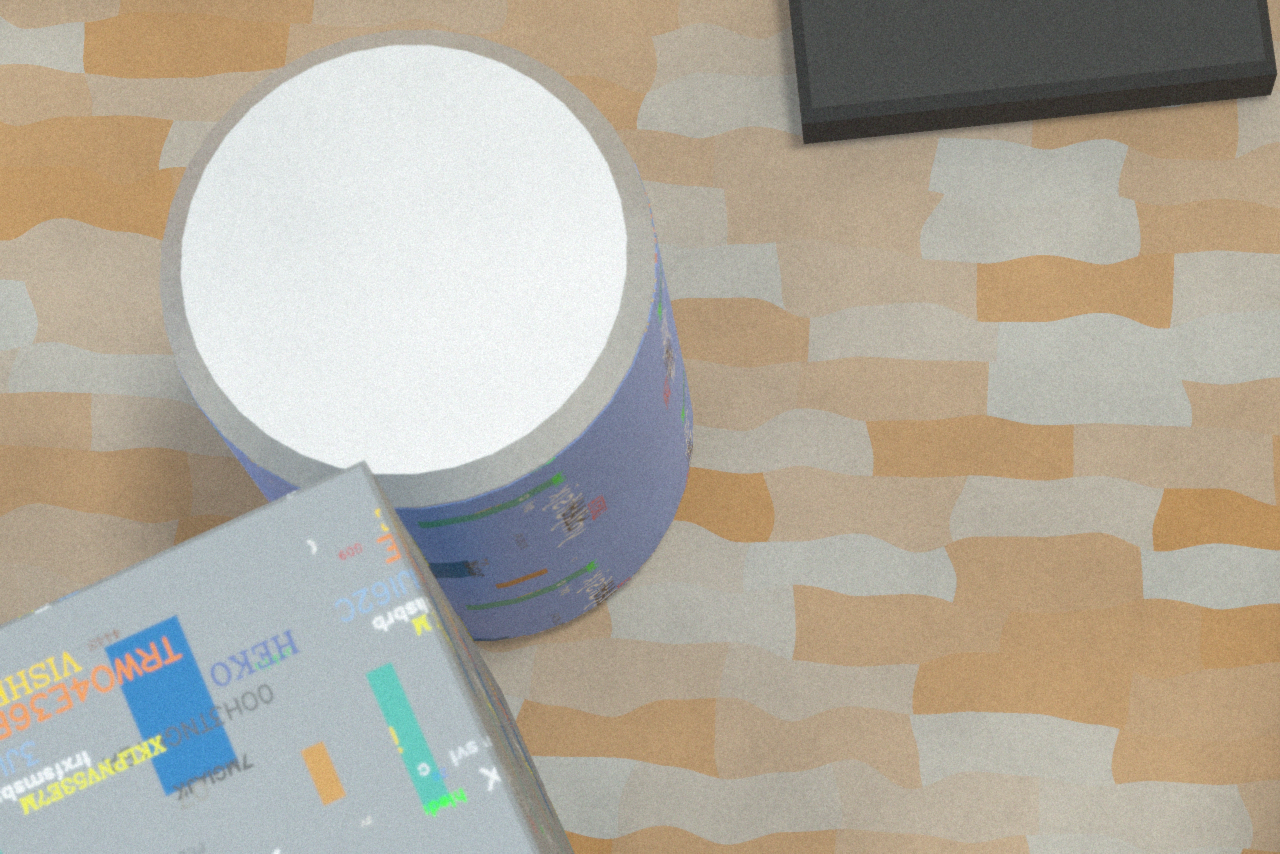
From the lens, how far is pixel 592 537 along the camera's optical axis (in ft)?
1.89

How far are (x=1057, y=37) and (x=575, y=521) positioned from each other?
13.6cm

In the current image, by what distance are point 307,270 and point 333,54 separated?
0.03m

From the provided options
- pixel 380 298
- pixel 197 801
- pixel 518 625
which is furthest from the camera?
pixel 518 625

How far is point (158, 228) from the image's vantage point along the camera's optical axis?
0.65 m

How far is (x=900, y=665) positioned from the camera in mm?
617

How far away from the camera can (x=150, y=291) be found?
643 millimetres

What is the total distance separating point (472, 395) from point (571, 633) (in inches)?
4.37

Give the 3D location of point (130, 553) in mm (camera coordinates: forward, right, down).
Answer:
(631, -90, 22)

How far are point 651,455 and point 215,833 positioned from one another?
0.14m

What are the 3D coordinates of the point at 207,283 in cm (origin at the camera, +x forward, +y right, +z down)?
(52.7, -6.4, -2.1)

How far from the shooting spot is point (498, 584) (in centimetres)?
57.6

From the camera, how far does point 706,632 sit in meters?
0.62

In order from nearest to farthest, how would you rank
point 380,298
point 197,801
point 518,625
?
point 197,801, point 380,298, point 518,625

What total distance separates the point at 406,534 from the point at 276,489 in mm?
53

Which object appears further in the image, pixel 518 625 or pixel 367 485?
pixel 518 625

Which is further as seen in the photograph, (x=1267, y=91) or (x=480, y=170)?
(x=1267, y=91)

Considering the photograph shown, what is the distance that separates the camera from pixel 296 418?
0.52m

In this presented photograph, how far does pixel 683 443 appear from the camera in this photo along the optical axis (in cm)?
60.5

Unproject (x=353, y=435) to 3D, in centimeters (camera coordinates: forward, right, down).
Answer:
(51.9, -4.2, 0.1)

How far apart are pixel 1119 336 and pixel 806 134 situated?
0.07 metres

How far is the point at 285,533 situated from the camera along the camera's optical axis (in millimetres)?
457

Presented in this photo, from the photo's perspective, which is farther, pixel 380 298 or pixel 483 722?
pixel 380 298
